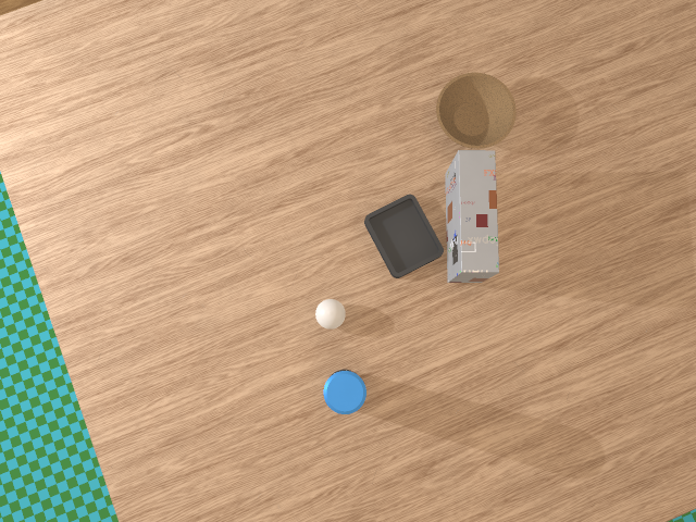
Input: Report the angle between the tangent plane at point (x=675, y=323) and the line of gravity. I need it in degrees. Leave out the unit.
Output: 90
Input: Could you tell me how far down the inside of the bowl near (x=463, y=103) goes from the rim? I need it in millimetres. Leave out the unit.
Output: 34
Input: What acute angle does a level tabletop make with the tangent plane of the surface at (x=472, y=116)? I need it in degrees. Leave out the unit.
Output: 0
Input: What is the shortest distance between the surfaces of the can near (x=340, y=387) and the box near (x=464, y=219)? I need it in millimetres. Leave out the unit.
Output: 188
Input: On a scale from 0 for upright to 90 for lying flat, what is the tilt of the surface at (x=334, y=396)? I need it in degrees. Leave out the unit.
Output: 89
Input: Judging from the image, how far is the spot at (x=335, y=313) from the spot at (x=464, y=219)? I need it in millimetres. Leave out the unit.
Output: 220
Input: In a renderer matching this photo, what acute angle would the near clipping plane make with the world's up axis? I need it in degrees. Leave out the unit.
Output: 81
